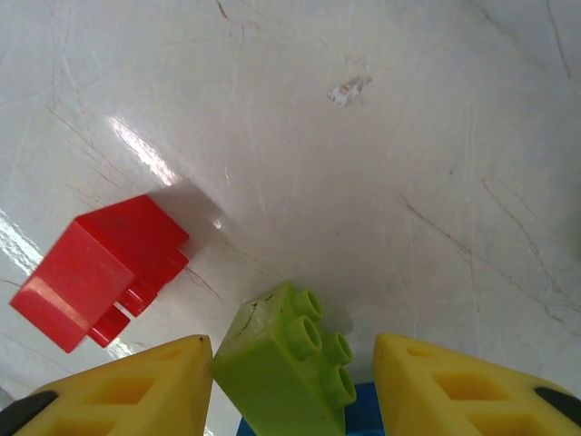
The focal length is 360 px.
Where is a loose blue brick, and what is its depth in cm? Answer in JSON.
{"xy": [359, 418], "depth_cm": 10.1}
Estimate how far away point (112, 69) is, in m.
0.101
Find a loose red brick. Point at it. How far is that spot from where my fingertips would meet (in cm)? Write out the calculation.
Where the fingertips would meet: at (291, 353), depth ≈ 9.3 cm
Loose red brick: at (100, 268), depth ≈ 8.1 cm
Ahead = object depth − fingertip depth = 8.1 − 9.3 = -1.2 cm
Right of the fingertips ≈ -4.4 cm
Down from the fingertips ≈ -2.4 cm
Straight-line distance = √(ahead² + right² + down²) = √((-1.2)² + (-4.4)² + (-2.4)²) = 5.2 cm
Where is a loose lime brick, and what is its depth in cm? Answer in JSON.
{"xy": [281, 363], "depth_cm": 7.8}
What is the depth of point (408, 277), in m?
0.104
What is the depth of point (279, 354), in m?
0.077
